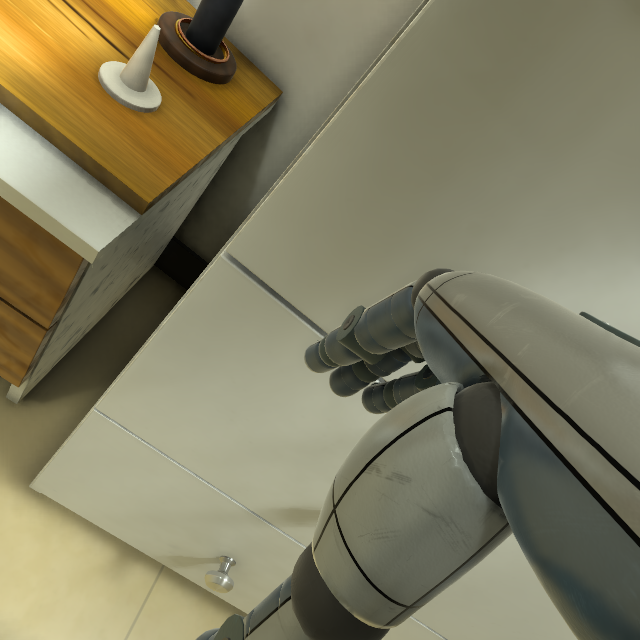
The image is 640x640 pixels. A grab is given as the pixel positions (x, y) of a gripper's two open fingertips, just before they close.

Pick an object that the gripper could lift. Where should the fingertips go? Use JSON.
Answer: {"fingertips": [[126, 43], [163, 67]]}

